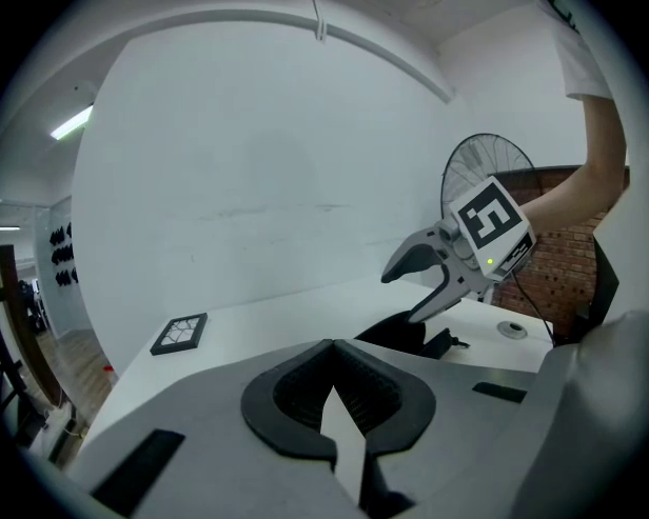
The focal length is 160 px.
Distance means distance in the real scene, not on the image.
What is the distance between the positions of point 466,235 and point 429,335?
0.21 m

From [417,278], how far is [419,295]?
16.92 inches

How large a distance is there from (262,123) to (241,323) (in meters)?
0.62

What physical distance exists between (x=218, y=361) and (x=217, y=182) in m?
0.47

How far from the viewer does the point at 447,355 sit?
195 millimetres

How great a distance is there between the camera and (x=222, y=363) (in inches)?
8.74

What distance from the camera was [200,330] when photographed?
309 mm

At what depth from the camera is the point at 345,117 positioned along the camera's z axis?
53.1 centimetres

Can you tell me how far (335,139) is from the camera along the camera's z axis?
52.8 cm

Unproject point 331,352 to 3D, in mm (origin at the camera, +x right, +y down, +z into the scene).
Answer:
(4, 62, 97)

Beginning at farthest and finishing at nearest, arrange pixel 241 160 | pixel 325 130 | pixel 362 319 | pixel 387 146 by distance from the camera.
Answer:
pixel 387 146
pixel 325 130
pixel 241 160
pixel 362 319

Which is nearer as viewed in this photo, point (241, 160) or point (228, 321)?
point (228, 321)

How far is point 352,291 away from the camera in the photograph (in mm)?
516

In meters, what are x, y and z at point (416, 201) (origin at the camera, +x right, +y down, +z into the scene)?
(0.478, -0.305, 0.734)

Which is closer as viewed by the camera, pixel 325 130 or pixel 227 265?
pixel 227 265

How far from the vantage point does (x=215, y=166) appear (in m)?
0.39

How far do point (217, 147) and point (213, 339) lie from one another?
0.54 meters

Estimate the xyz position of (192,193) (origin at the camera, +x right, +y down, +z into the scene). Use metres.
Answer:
(-0.390, -0.197, 0.374)

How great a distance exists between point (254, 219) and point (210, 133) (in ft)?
1.07

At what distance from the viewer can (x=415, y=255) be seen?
0.746ft

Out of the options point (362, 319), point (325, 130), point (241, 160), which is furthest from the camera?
point (325, 130)

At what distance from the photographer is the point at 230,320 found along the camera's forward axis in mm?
369

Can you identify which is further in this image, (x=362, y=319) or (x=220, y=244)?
(x=220, y=244)
